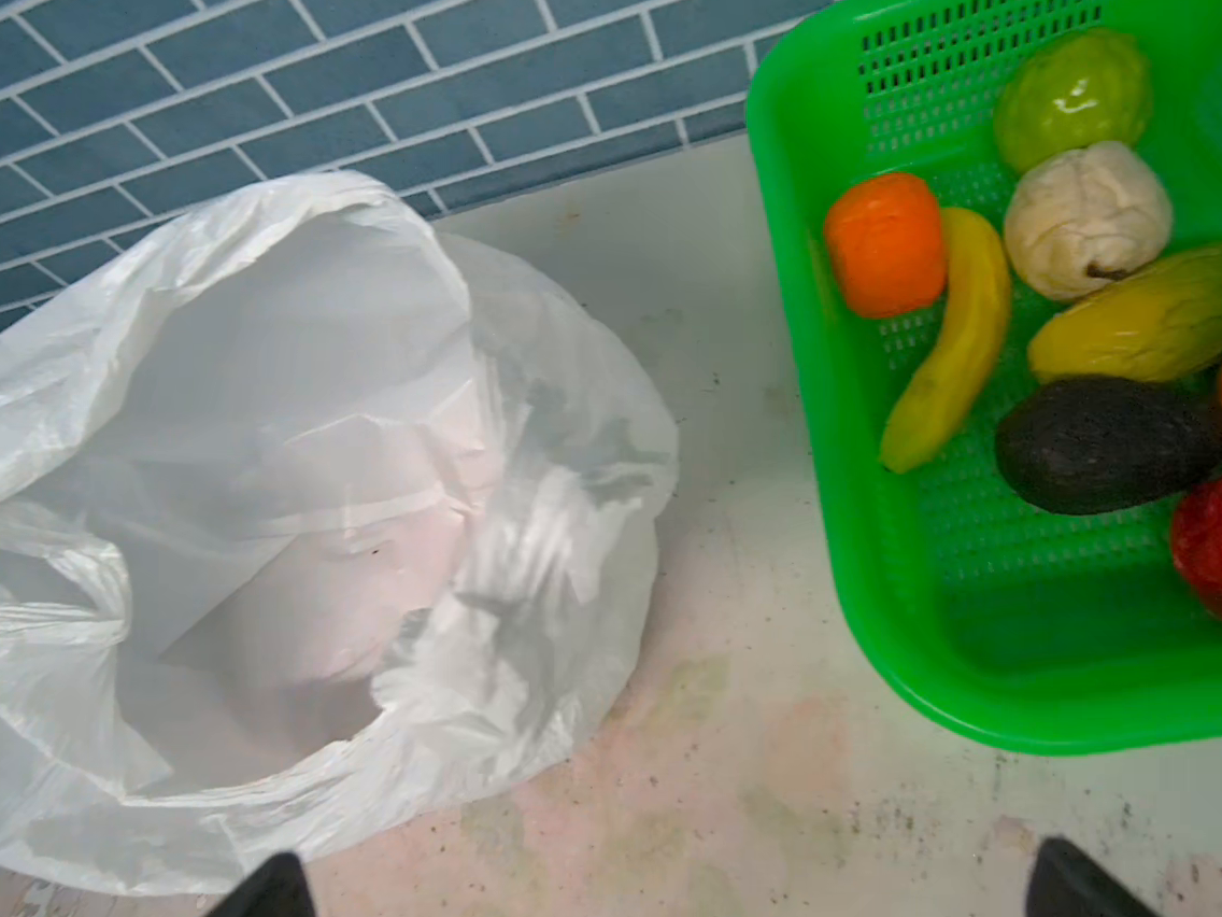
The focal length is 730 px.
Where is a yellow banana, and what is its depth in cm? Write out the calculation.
Pixel: (952, 377)
Opposite edges: (924, 462), (987, 222)
Span in pixels = √((987 - 924)² + (462 - 222)²) = 248 px
Physical span ≈ 13.0 cm
Depth = focal length · physical span / span in pixels = 730 · 13.0 / 248 = 38.3 cm
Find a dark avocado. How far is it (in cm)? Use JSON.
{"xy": [1103, 445], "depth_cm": 30.5}
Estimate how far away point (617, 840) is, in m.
0.349
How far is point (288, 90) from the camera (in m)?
0.541
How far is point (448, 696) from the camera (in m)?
0.248
